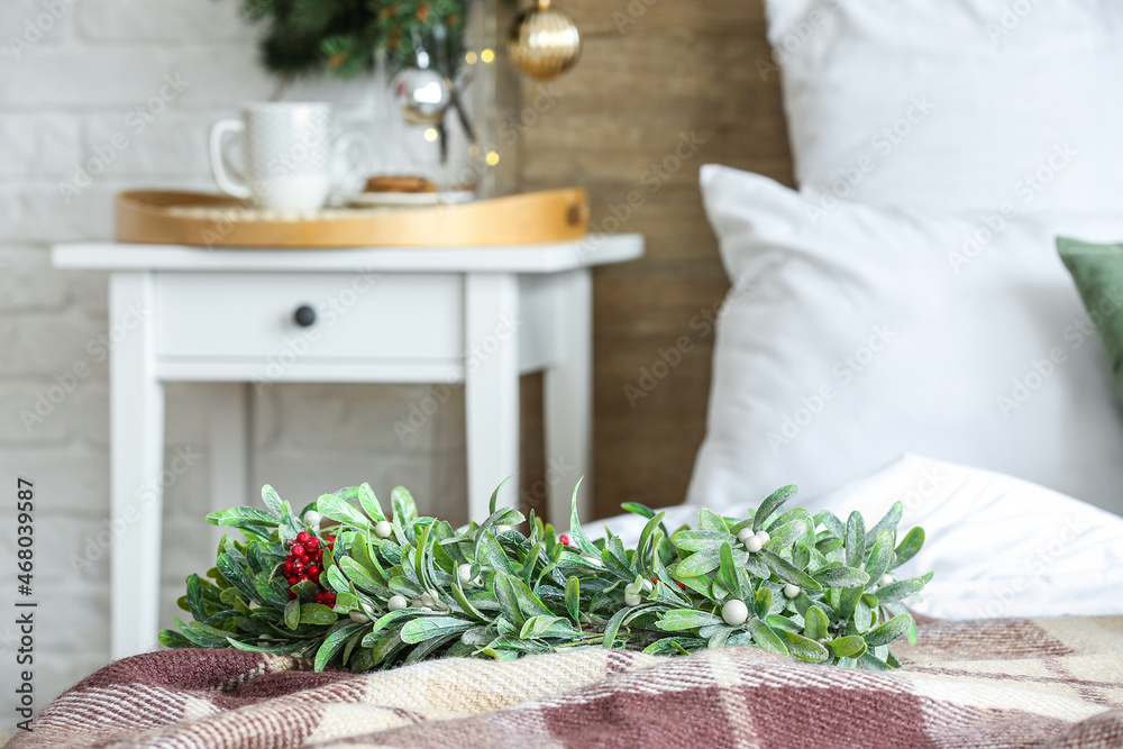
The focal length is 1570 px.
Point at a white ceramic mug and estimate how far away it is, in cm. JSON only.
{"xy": [284, 156], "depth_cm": 127.3}
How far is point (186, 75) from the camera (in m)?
1.57
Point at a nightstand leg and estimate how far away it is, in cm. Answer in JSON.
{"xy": [136, 465], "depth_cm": 127.1}
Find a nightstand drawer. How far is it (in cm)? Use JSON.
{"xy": [330, 316], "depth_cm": 124.1}
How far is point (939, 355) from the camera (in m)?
1.08
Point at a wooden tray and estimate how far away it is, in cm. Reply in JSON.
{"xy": [349, 221], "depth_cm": 122.7}
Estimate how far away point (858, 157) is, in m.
1.22
